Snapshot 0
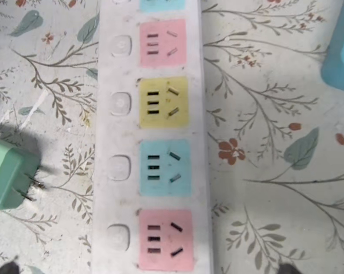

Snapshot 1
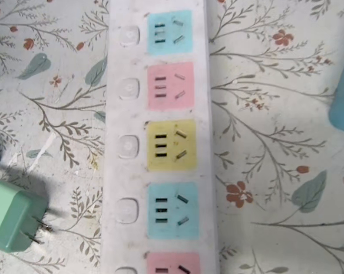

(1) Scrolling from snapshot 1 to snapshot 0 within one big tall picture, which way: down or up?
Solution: down
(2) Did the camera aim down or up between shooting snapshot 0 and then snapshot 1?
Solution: up
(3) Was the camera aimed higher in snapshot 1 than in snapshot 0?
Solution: yes
